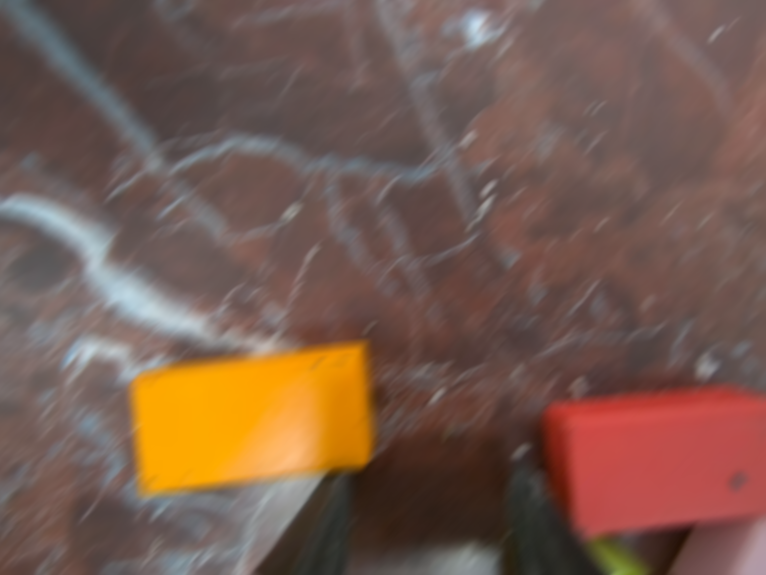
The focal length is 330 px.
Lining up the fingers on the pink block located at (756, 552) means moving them 3.6 in to the right and 0.5 in down.
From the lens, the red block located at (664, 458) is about 3.5 in away.
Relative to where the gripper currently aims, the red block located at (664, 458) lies 2.6 in to the right and 0.4 in up.
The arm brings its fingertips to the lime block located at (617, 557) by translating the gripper 2.1 in to the right, 0.6 in down and 0.5 in back.
